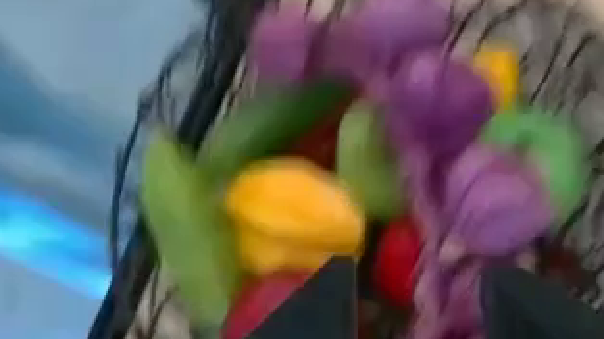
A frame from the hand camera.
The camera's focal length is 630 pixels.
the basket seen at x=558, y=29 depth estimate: 17.9 in
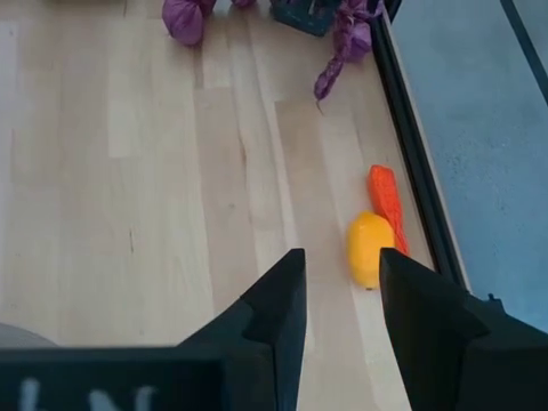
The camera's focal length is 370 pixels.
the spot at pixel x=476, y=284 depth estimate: 48.5 in
